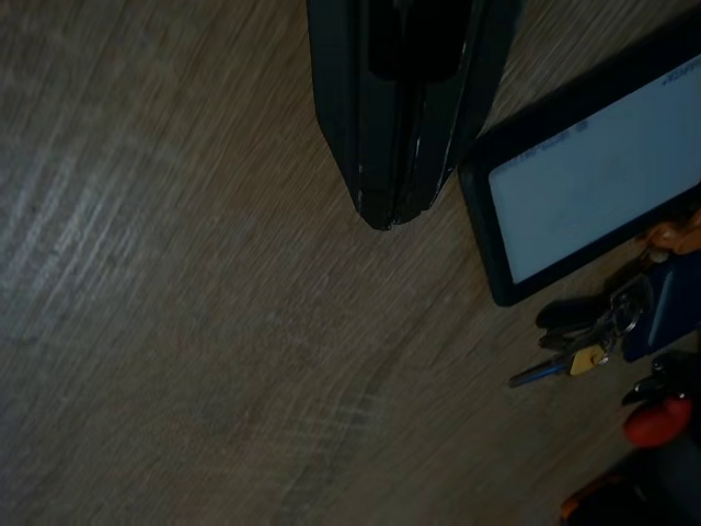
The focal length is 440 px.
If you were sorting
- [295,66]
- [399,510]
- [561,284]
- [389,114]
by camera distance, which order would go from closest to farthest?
[389,114] → [295,66] → [561,284] → [399,510]

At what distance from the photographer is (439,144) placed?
0.239 ft

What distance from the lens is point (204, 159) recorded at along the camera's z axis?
0.336 feet

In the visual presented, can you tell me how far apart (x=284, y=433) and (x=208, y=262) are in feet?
0.282

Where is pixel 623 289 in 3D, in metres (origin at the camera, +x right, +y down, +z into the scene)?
(0.121, 0.008, 0.188)

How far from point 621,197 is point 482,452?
6.26 inches

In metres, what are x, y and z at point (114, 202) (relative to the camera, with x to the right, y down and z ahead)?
(-0.054, -0.016, 0.101)

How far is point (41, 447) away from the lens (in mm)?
133

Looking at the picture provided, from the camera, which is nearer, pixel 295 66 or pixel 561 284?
pixel 295 66

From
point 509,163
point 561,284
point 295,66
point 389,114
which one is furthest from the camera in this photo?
point 561,284

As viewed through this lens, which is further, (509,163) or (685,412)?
(685,412)

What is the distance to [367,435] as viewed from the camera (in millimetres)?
193

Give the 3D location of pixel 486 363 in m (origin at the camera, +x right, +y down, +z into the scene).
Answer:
(0.063, 0.041, 0.194)

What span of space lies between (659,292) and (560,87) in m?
0.125

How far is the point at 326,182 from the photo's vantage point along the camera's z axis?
117 mm

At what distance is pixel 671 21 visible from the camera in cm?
12.4

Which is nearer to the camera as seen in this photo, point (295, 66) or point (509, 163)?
point (295, 66)

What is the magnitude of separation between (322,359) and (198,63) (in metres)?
0.102

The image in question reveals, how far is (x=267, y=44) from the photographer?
0.093 meters

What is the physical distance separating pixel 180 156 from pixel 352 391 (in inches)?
4.37

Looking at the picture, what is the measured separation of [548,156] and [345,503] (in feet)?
0.620

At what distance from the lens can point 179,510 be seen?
174 mm

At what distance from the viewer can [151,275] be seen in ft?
0.377
